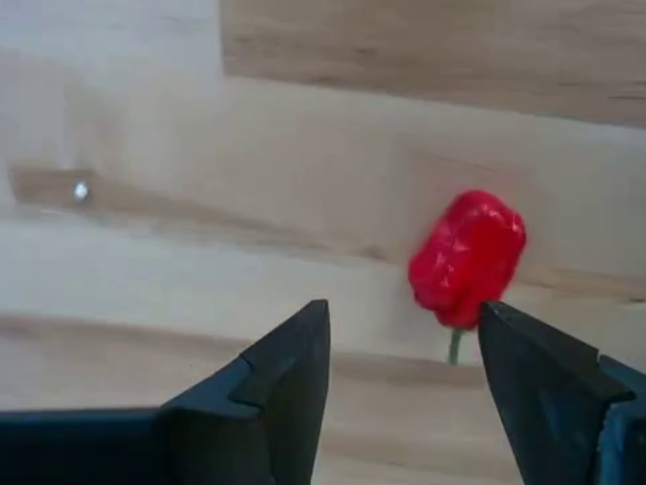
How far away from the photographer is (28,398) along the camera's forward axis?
7.28 inches

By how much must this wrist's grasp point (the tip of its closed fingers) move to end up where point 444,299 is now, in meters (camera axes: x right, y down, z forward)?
(0.012, -0.003, 0.015)

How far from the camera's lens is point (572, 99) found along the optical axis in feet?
0.332

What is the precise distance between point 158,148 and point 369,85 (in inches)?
2.33

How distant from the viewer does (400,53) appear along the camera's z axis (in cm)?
10.2

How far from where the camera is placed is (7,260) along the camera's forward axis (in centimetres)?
14.9

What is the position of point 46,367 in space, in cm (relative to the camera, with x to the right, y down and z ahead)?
(-10.2, 4.6, 17.4)

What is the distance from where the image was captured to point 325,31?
0.102 m

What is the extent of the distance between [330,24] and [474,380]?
0.411ft

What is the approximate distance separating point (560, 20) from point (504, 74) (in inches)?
0.64

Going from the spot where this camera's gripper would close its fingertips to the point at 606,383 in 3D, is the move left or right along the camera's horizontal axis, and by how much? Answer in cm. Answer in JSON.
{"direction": "right", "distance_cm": 1.9}

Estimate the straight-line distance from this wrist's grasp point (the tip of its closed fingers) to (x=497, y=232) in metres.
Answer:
0.033

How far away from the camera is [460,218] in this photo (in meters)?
0.115

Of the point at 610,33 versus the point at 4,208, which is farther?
the point at 4,208

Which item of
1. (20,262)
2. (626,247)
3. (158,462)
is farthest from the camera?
(20,262)

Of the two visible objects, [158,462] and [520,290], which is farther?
[520,290]

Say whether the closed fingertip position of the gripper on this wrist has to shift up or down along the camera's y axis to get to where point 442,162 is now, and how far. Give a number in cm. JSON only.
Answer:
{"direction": "up", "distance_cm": 4.0}

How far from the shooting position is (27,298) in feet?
0.515

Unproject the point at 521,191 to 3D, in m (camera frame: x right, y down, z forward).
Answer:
(0.055, -0.014, 0.115)

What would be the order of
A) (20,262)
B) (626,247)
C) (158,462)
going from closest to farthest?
(158,462) → (626,247) → (20,262)

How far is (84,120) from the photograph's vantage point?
121mm

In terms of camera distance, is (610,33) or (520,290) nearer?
(610,33)

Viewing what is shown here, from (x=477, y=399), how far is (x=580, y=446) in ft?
0.339

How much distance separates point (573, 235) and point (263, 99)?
94mm

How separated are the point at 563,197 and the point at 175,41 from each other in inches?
4.22

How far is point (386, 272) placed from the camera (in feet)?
0.440

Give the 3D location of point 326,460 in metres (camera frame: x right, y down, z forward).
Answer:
(0.002, 0.093, 0.187)
